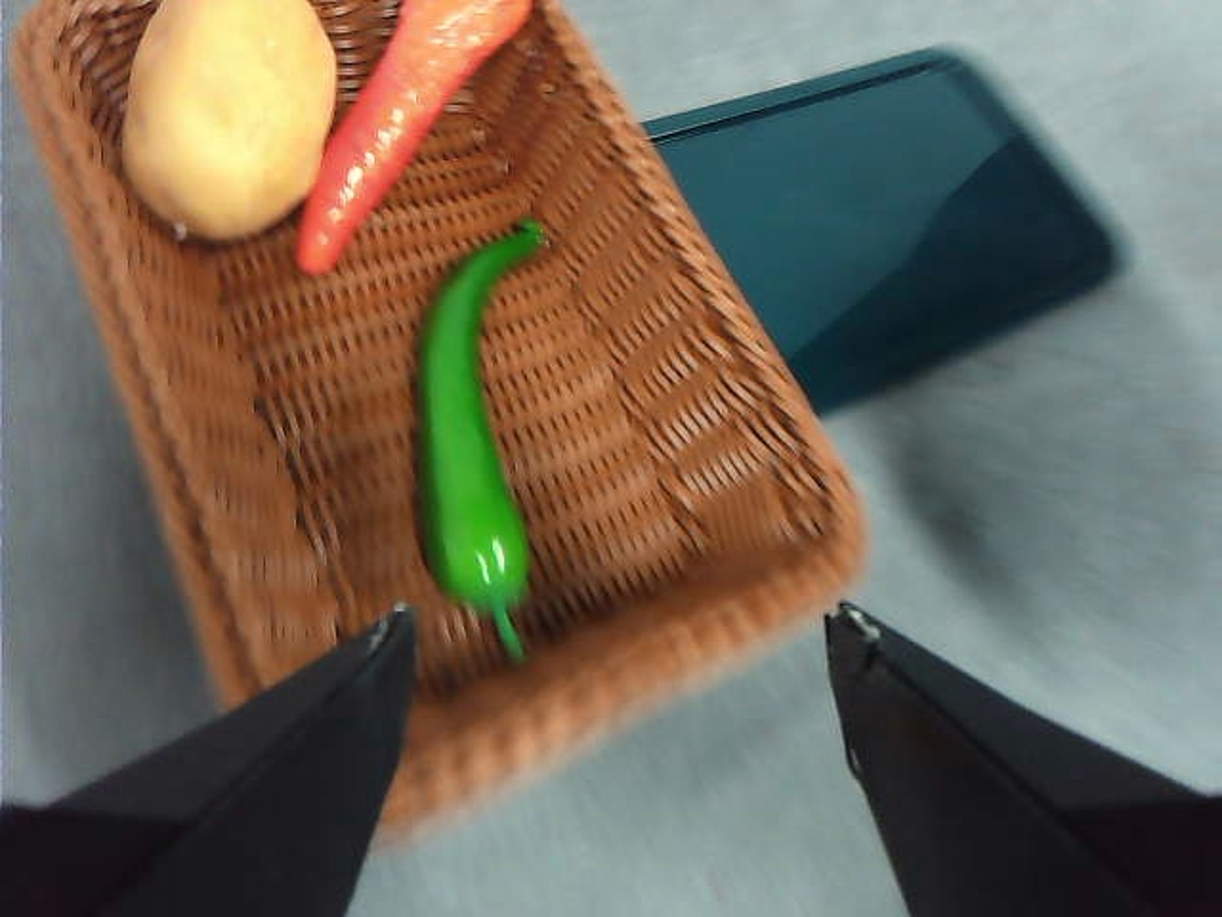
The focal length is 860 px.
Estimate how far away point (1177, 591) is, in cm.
37.6
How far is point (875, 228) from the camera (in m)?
0.42
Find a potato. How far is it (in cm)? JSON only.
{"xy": [231, 94], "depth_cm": 27.8}
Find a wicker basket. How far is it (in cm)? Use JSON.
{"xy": [680, 482], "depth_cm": 32.1}
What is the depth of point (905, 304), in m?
0.41
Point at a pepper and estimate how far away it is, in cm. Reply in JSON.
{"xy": [478, 549], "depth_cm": 27.1}
